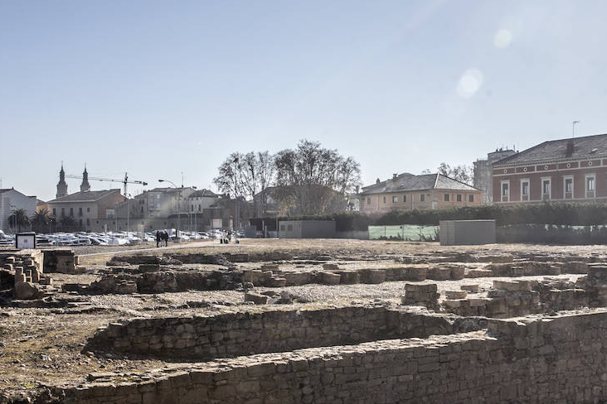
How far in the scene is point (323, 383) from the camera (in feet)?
25.6

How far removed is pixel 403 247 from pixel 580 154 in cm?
2081

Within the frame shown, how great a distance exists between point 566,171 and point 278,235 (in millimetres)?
29147

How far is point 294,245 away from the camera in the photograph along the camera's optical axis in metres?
47.8

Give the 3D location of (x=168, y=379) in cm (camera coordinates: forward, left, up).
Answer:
(718, 142, -189)

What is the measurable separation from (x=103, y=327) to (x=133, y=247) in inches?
1756

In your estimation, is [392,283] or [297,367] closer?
[297,367]

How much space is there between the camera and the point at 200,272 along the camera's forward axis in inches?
779

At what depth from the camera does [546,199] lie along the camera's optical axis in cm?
5737

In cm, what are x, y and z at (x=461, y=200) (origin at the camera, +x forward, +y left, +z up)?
(7684, -1818, 9)

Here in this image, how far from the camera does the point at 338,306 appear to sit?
12.5m

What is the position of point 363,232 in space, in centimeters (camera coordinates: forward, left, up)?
(6626, -596, -303)

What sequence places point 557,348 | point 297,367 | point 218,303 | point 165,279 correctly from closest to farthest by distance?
1. point 297,367
2. point 557,348
3. point 218,303
4. point 165,279

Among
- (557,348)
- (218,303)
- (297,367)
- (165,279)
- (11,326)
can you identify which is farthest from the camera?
(165,279)

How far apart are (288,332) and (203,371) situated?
4.42 metres

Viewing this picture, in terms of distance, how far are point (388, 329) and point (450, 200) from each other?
6525 centimetres

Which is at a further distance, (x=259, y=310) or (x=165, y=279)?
(x=165, y=279)

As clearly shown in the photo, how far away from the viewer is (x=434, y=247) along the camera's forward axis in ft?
139

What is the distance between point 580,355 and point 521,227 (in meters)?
43.9

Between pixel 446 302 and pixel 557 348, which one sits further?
pixel 446 302

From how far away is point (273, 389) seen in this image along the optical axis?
760 centimetres

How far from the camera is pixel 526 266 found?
81.6 feet

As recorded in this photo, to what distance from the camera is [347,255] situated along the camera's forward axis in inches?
1387
